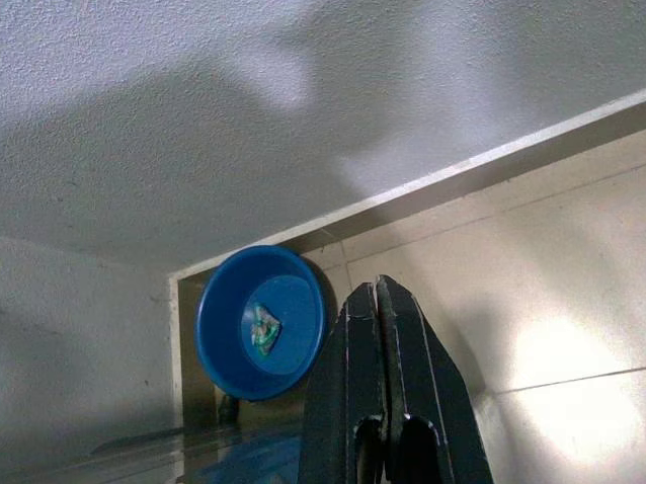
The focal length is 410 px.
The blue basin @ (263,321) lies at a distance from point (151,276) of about 241 millimeters.
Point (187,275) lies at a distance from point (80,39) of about 578 millimeters.
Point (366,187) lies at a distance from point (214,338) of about 431 millimeters.
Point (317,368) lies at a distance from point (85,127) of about 445 millimeters.
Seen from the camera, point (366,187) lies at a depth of 662 millimeters.
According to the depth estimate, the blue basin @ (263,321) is 846 millimeters from the camera.
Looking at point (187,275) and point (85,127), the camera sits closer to point (85,127).
